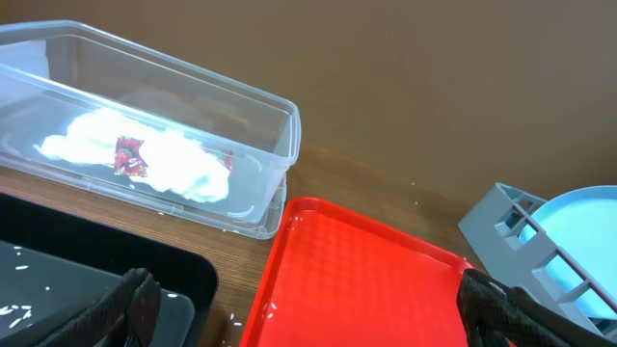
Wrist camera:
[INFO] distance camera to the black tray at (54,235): 24.2 centimeters.
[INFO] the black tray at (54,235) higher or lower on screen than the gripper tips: Higher.
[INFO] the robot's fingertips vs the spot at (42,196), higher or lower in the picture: Lower.
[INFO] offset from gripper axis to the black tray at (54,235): Left 19.8 centimeters and down 7.7 centimeters.
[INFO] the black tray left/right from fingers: Left 19.8 centimeters.
